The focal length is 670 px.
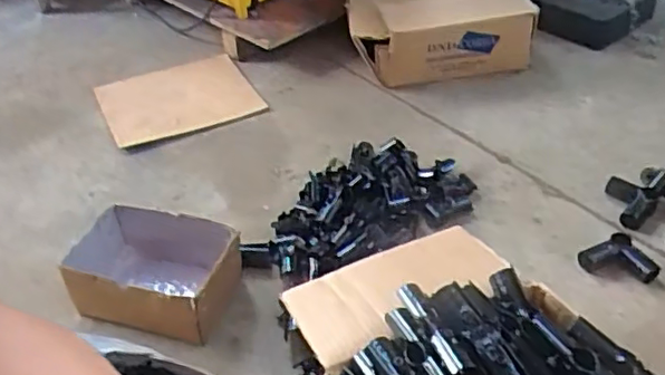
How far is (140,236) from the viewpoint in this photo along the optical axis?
3.341 feet

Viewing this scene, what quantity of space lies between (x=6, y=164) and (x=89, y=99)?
22.3 cm

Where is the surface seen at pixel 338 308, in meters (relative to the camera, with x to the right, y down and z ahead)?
(0.007, 0.141, 0.784)

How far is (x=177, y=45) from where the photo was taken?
166.7 centimetres

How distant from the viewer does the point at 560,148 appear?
1209 mm

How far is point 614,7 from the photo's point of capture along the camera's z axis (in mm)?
1469

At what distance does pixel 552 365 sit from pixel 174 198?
2.320 ft

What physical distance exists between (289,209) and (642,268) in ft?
1.764

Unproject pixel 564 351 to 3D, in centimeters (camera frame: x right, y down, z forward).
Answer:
(23.3, 16.4, 67.7)

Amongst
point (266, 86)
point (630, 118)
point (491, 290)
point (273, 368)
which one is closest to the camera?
point (491, 290)

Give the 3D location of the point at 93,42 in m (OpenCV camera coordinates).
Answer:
(-0.597, -0.361, 1.680)

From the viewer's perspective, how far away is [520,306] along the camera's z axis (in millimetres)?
744

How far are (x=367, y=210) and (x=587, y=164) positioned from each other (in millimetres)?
409

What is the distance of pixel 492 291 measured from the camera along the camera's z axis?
77.1cm

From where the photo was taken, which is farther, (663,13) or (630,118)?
(663,13)

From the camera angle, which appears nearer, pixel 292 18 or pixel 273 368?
pixel 273 368

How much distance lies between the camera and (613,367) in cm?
68.2

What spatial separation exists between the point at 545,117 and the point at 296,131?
481 millimetres

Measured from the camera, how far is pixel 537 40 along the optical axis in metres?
1.541

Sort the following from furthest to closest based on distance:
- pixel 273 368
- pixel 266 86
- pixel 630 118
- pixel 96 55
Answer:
pixel 96 55
pixel 266 86
pixel 630 118
pixel 273 368

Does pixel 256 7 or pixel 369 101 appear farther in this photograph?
pixel 256 7

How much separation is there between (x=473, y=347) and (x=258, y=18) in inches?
40.87

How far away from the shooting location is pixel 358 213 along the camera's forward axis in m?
1.033
